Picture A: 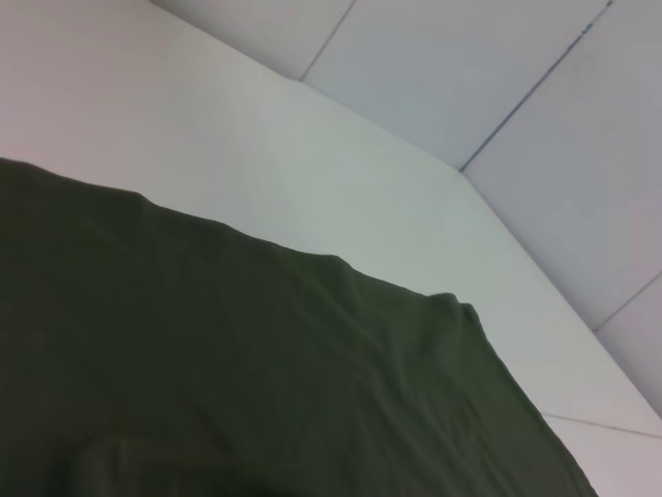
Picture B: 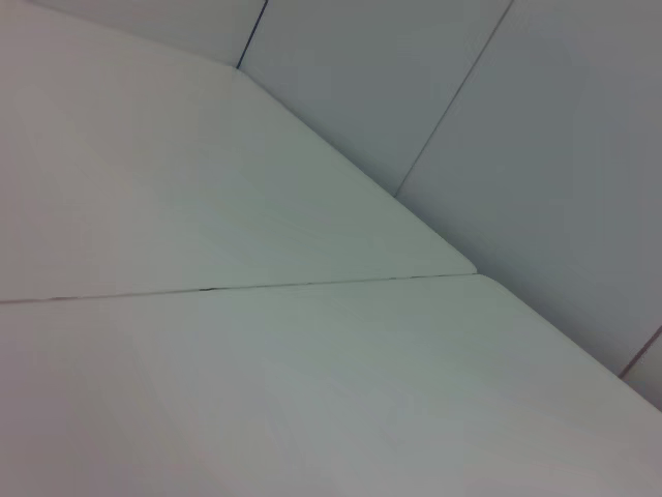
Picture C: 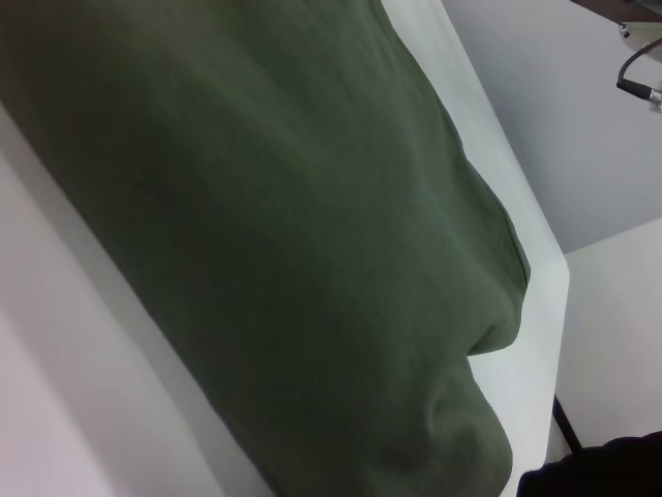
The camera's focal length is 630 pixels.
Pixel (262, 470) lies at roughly 18.5 centimeters from the camera.
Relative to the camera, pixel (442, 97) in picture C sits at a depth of 55.2 centimeters.
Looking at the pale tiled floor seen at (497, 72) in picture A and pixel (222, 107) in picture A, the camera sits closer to pixel (222, 107) in picture A.
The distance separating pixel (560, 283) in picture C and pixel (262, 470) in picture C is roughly 53.8 centimeters.
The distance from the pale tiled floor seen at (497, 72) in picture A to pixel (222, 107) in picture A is 54.4 centimeters.
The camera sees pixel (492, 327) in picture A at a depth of 66.8 centimeters.
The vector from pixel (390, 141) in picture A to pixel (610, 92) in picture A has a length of 35.0 centimeters.
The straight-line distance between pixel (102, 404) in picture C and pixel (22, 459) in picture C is 2.3 centimeters.
